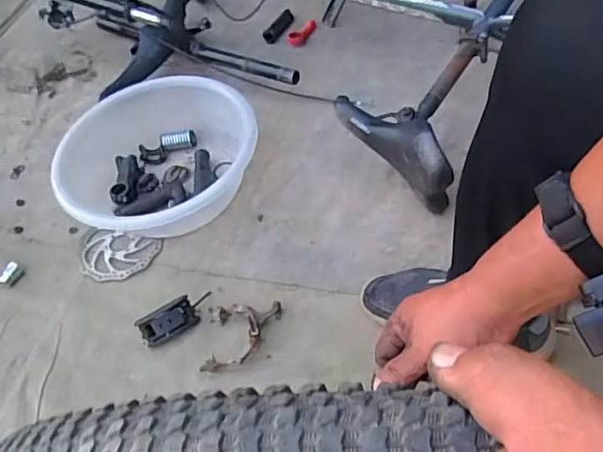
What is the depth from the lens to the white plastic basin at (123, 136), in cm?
96.7
